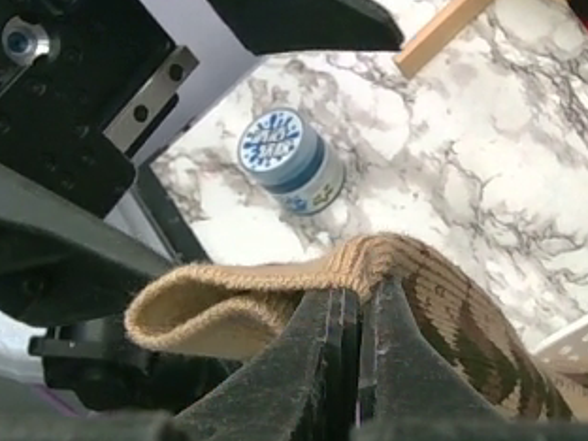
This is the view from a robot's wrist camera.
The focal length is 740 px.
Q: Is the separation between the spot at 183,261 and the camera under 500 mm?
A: no
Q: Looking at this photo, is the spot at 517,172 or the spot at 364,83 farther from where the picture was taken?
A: the spot at 364,83
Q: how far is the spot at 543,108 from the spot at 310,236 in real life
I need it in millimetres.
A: 219 mm
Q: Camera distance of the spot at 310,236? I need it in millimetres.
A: 628 mm
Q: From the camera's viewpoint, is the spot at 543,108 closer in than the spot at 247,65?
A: yes
